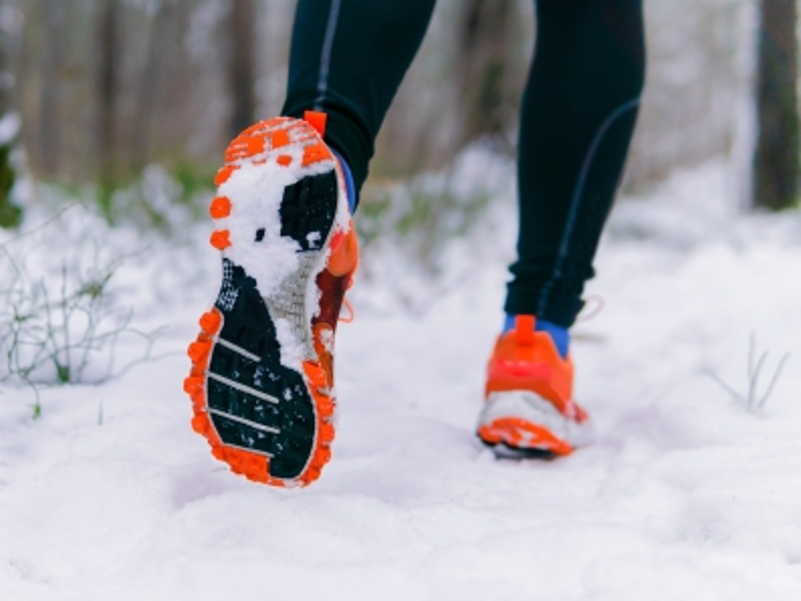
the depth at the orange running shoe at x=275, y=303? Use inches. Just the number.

29

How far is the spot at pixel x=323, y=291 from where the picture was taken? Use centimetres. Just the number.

76

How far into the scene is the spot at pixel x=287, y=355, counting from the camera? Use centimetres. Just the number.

72

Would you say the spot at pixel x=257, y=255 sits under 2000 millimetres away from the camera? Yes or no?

yes

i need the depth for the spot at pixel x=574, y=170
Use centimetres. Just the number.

95

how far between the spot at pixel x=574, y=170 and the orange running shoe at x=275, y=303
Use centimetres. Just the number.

39

